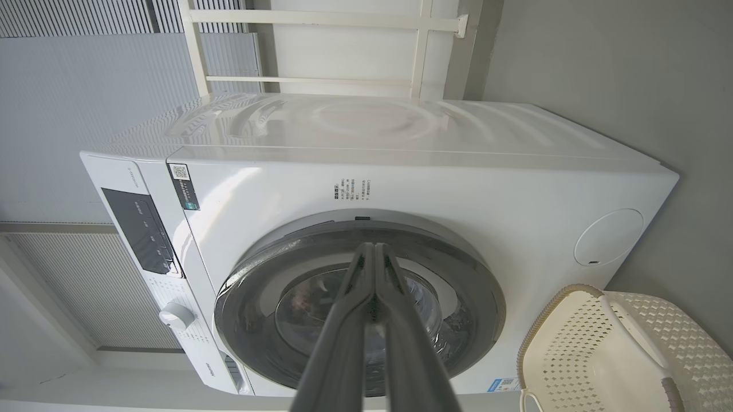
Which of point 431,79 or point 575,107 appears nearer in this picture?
point 575,107

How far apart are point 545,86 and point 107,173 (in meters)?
0.832

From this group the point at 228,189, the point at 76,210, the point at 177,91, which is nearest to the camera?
the point at 228,189

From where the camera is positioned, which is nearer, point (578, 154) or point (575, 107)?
point (578, 154)

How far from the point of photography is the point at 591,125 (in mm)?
505

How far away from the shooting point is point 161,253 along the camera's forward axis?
403 millimetres

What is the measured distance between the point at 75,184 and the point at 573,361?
5.756 feet

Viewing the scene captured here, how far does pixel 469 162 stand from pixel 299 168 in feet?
0.673

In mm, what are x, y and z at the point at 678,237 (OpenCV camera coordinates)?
(425, 45, 364)

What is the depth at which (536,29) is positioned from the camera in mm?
680

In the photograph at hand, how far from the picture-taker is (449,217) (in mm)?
368

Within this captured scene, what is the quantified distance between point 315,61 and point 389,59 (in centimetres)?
26.4

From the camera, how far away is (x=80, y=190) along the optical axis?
3.740 feet

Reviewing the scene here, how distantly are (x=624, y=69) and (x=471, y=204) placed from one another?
14.84 inches

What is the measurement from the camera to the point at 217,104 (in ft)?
1.800

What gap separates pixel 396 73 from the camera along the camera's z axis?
1013 millimetres

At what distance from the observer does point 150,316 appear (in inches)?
57.57

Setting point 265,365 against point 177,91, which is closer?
point 265,365

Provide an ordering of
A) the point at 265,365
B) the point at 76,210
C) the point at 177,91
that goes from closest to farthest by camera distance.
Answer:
the point at 265,365, the point at 177,91, the point at 76,210

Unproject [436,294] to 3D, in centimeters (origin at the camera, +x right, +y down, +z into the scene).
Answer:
(10.3, 13.4, 41.6)

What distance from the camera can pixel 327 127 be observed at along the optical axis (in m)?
0.435

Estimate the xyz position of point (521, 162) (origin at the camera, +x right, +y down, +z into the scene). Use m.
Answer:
(0.193, -0.054, 0.350)

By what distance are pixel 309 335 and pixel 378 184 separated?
1.131 feet
